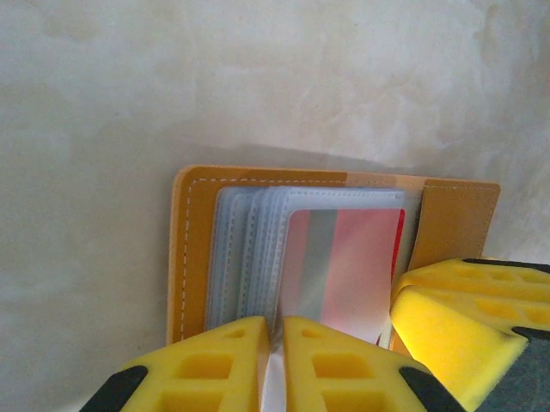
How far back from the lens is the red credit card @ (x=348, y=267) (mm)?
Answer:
103
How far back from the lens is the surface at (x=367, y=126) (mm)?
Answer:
115
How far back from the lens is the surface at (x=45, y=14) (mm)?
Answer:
62
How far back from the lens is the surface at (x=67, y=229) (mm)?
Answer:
72
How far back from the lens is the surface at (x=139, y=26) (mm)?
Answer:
71
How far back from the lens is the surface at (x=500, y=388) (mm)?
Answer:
95
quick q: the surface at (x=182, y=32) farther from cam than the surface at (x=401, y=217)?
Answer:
Nope
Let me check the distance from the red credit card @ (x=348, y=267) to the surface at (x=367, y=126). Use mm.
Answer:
48
